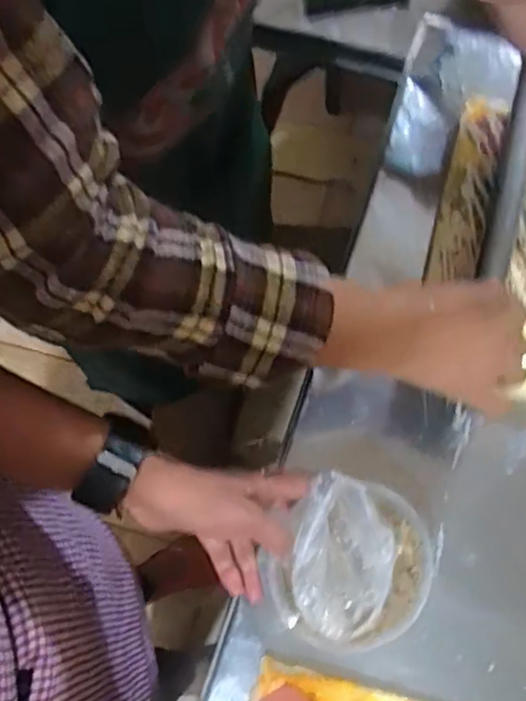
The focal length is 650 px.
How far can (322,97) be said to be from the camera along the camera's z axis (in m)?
1.49

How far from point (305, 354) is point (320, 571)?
139mm

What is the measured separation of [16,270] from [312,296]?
15.7 centimetres

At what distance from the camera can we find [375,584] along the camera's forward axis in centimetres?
39.7

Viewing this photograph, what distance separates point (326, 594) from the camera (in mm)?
396

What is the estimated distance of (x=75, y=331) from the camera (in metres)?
0.36

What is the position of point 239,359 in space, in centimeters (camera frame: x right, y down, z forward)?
(-1.3, 0.7, 38.9)

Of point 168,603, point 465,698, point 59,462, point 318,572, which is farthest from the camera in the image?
point 168,603

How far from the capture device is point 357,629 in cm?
41.2

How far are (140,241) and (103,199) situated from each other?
27mm

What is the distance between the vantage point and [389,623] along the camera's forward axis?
0.42 m

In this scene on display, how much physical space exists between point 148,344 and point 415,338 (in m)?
0.17

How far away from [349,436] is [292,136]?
1135 mm

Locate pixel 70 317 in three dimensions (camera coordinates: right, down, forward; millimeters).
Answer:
(-98, -15, 346)

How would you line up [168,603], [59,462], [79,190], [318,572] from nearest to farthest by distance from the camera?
[79,190]
[59,462]
[318,572]
[168,603]

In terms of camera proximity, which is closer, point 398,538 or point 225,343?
point 225,343

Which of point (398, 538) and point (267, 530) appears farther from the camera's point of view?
point (398, 538)

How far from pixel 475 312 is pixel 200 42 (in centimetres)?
22.4

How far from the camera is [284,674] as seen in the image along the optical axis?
0.44 meters

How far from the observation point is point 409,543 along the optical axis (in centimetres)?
43.7

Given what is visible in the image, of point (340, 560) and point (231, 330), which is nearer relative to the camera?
point (231, 330)

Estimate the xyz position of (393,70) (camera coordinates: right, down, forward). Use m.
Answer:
(0.145, -0.300, 0.749)

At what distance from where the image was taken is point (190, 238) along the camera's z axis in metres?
0.36
